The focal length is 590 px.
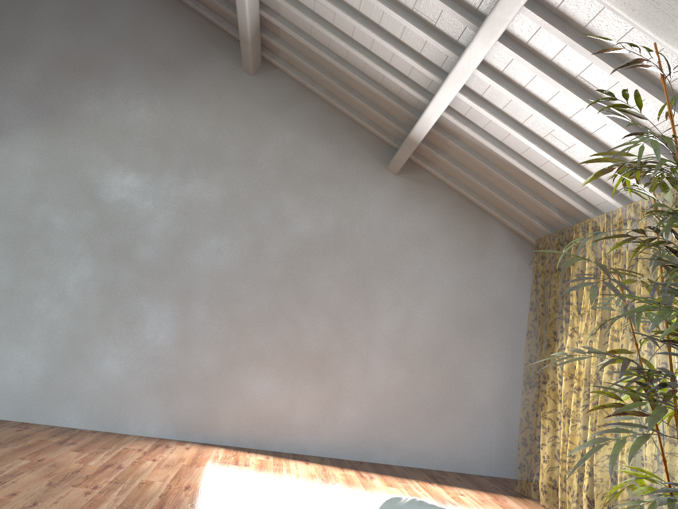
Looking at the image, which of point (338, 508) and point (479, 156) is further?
point (479, 156)

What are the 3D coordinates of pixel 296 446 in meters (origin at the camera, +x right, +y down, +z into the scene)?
(-0.45, 2.03, 6.22)

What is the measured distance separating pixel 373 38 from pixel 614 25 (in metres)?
2.06

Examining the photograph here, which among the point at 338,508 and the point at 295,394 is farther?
the point at 295,394

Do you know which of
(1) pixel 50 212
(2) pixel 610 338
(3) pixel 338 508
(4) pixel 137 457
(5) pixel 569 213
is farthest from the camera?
(2) pixel 610 338

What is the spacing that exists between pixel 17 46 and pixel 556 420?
20878mm

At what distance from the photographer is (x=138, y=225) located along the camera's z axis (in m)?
6.37

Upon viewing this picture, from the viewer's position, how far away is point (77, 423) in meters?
6.02

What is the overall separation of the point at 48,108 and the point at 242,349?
11.1 ft

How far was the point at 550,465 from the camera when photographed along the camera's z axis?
885 inches

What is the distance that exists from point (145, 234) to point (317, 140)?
7.12 feet

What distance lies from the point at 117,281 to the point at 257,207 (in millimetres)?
1686

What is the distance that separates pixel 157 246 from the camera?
20.9 feet

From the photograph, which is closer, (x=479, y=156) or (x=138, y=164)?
(x=479, y=156)

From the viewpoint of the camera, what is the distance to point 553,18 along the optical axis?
3611 mm

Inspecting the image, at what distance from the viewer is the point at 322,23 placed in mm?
5274

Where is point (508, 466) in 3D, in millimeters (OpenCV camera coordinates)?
(1857, 2322, 6445)

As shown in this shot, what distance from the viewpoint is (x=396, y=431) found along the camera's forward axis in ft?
20.9

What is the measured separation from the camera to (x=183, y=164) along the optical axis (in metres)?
6.52

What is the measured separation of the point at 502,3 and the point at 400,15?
1190mm

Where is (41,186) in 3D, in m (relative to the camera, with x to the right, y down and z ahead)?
(-3.20, -0.73, 6.31)

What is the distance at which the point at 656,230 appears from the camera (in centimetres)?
213

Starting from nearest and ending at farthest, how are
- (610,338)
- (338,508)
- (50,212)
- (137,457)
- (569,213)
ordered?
(338,508), (137,457), (569,213), (50,212), (610,338)
